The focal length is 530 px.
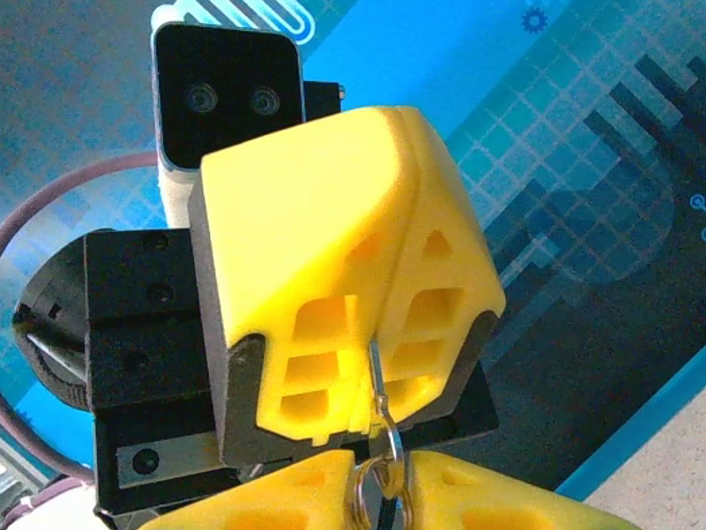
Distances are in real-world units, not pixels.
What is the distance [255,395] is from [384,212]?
1.61 inches

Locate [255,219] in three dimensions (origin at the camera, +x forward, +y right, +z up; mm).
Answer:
(82, -15, 7)

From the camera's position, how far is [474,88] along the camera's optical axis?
2.118 feet

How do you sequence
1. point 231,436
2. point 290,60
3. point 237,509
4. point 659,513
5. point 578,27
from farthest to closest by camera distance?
point 578,27 > point 659,513 > point 290,60 > point 231,436 > point 237,509

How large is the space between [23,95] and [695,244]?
2.790 ft

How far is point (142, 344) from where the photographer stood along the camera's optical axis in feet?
0.425

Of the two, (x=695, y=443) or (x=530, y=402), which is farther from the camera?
(x=530, y=402)

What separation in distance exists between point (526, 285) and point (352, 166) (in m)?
0.623

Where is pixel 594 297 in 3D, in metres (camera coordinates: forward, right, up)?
(0.651, 0.305, -0.041)

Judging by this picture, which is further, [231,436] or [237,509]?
[231,436]

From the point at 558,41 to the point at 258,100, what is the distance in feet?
1.936

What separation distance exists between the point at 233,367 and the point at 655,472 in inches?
23.71

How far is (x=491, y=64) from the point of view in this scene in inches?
25.26

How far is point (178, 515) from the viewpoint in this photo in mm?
68

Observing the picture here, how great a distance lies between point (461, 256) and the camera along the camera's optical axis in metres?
0.085

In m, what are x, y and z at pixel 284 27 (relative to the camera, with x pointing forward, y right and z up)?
(0.653, -0.083, 0.289)

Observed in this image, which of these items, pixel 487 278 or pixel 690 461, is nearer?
pixel 487 278

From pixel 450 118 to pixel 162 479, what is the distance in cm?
59.7

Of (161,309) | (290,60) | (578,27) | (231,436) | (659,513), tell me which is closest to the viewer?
(231,436)

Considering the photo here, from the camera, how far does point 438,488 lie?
0.074 metres

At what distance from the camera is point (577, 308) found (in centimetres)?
65.4

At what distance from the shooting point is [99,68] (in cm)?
65.7

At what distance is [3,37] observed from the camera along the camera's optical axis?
0.662 m
